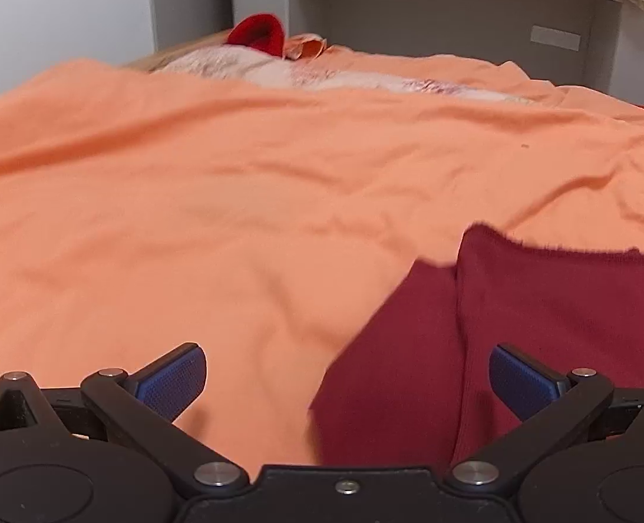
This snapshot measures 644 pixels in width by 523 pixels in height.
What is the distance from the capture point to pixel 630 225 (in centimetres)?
31.3

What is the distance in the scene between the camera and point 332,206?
1.144 feet

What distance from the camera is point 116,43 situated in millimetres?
1507

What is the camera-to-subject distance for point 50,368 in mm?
174

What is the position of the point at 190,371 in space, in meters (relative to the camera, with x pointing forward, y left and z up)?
(0.129, 0.041, -0.034)

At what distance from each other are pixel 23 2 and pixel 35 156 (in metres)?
1.252

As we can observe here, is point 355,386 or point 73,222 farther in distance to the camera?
point 73,222

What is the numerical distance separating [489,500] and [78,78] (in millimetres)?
674

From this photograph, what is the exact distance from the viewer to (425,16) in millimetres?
1921

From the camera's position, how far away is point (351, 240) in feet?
1.006

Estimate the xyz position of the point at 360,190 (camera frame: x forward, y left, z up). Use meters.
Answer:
(0.370, -0.032, 0.060)

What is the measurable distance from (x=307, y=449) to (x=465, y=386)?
0.240 feet

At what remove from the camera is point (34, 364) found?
0.175 m

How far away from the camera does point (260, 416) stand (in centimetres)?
17.0

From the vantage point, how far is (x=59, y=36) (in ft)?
4.094

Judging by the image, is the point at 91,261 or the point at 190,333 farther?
the point at 91,261

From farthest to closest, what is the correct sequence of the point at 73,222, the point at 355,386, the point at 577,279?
the point at 73,222
the point at 577,279
the point at 355,386

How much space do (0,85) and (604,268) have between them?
1.647 meters

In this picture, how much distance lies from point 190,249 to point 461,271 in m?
0.169

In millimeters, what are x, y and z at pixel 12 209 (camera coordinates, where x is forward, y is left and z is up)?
(307, 266, 40)

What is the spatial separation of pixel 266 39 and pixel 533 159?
0.959 metres

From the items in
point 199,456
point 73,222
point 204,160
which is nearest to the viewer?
point 199,456
